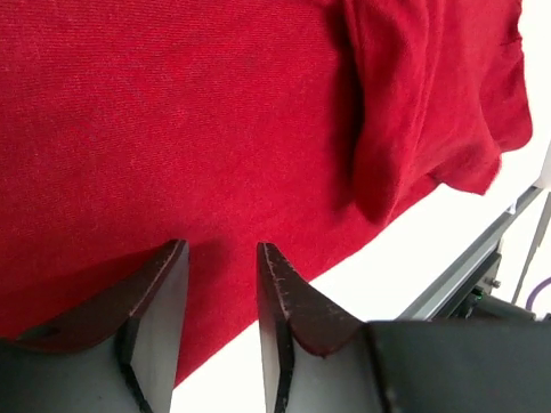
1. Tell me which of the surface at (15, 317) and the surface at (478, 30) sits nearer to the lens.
The surface at (15, 317)
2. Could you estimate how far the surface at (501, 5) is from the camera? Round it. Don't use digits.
Twenty-nine centimetres
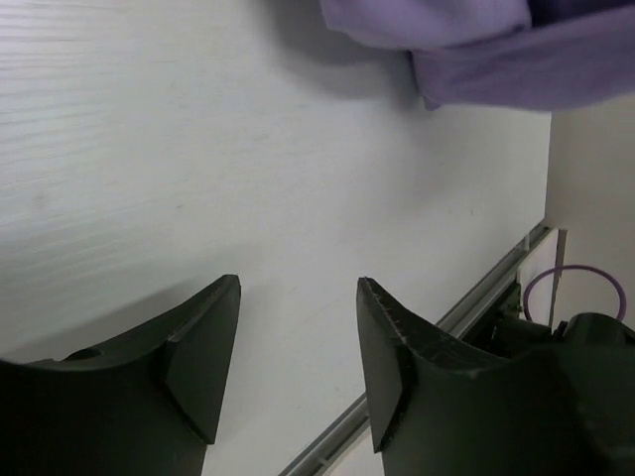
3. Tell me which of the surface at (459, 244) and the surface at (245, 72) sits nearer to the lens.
The surface at (245, 72)
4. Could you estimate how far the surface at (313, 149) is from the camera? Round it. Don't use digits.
Twenty-three centimetres
